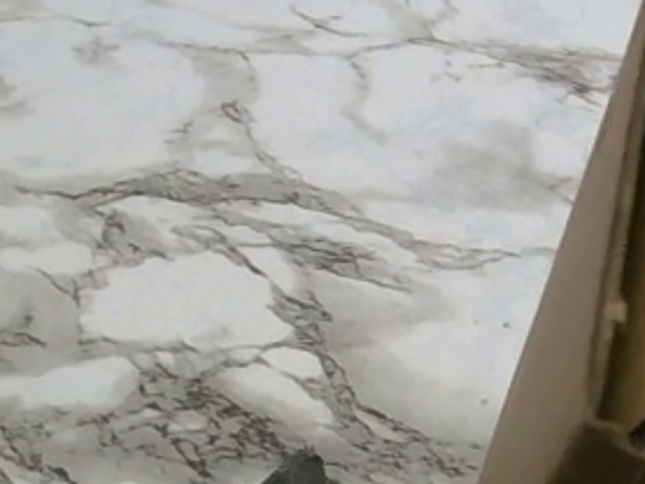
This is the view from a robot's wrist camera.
- Which of pixel (87,231) or pixel (117,417) is the shorter distance from the camera?
- Pixel (117,417).
- farther from camera: pixel (80,70) than pixel (369,310)? (Y/N)
- Y.
- Can you tell how far pixel (350,166) is from the camera? Give it in cm.
- 35.6 centimetres.
- How far away from the viewer does pixel (424,201) sit? Give it in cm.
- 34.4 centimetres.
- So how far away from us is pixel (59,171) in this picture? Give it in cm.
- 34.4 centimetres.
